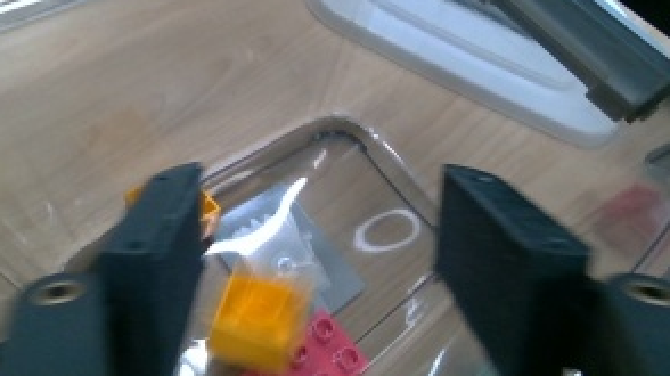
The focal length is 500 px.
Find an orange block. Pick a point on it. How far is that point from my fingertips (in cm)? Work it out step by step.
Where the fingertips would meet: at (320, 205), depth ≈ 11.4 cm
Orange block: at (256, 338), depth ≈ 19.6 cm
Forward = object depth − fingertip depth = 19.6 − 11.4 = 8.2 cm
Right of the fingertips ≈ -1.8 cm
Down from the fingertips ≈ 5.8 cm
Distance = √(forward² + right² + down²) = √(8.2² + (-1.8)² + 5.8²) = 10.2 cm
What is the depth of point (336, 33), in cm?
25.1
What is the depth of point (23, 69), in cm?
14.5
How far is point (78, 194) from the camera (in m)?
0.209
